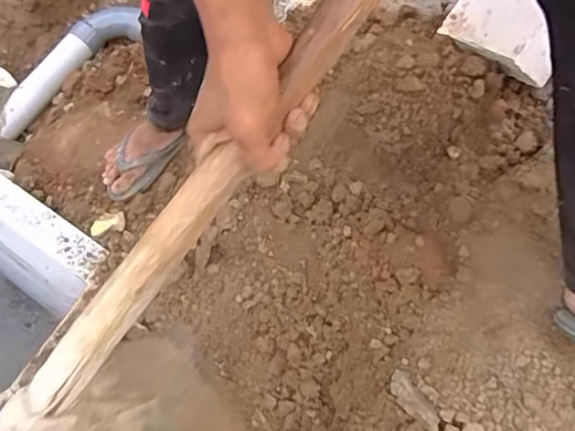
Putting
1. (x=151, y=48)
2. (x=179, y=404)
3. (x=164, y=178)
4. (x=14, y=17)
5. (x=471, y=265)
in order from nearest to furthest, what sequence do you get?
(x=179, y=404), (x=151, y=48), (x=471, y=265), (x=164, y=178), (x=14, y=17)

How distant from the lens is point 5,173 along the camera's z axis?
0.997 metres

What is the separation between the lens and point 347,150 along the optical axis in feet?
3.075

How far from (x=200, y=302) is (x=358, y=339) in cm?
27.3

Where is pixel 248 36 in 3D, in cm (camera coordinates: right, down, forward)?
(-2.8, -12.3, 35.0)

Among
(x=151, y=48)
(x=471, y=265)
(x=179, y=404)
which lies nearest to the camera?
(x=179, y=404)

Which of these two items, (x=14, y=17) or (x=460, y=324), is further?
(x=14, y=17)

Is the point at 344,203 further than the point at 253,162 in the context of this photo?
Yes

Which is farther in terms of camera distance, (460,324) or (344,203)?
(344,203)

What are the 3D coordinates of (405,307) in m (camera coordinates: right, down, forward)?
(0.168, 0.133, 0.841)

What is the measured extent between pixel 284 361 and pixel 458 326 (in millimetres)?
266

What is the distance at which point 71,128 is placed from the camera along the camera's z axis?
1.110m

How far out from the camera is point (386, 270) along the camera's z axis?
864mm

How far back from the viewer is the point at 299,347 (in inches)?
34.86

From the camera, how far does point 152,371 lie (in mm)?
629

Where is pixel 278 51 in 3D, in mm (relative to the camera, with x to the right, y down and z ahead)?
(-8, -118, 371)

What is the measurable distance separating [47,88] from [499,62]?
3.295 feet

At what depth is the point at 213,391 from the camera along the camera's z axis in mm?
648

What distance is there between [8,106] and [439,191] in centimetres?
97.7

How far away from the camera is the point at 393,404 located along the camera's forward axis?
2.491 feet

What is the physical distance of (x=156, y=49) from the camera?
2.551 ft

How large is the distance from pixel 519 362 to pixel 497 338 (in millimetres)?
38

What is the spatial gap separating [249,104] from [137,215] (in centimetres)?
67.4
